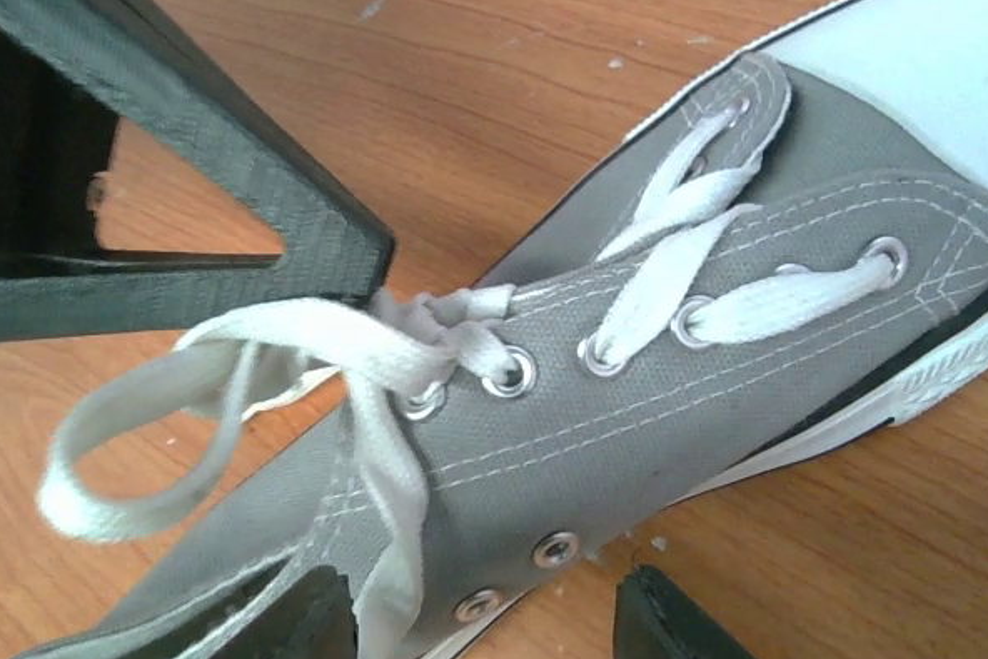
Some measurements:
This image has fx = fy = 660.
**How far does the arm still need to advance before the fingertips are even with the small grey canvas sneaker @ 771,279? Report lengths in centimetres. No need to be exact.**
3 cm more.

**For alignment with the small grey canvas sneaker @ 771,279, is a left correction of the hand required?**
nope

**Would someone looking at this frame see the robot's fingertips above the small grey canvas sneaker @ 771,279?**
Nope.

